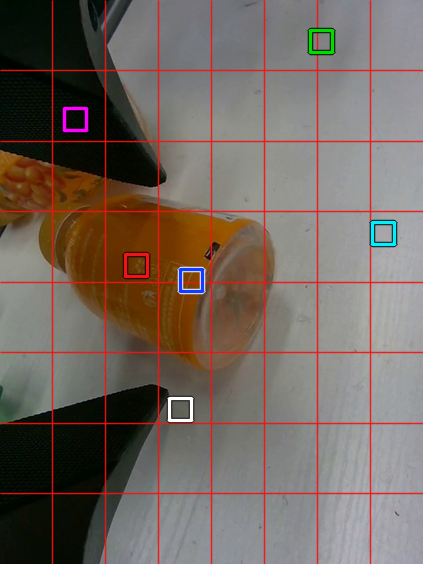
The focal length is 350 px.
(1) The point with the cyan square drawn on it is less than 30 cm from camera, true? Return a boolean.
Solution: True
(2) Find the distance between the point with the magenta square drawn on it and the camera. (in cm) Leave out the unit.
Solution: 9.2
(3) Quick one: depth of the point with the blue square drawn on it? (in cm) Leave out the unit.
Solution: 11.5
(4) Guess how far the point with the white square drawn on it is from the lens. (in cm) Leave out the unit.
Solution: 16.4
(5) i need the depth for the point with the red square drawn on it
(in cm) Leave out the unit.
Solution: 12.5
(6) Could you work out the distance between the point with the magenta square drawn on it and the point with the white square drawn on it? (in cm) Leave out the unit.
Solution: 12.7
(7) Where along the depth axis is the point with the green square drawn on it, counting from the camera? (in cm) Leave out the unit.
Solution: 23.1
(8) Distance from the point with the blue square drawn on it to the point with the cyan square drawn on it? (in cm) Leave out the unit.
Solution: 11.1
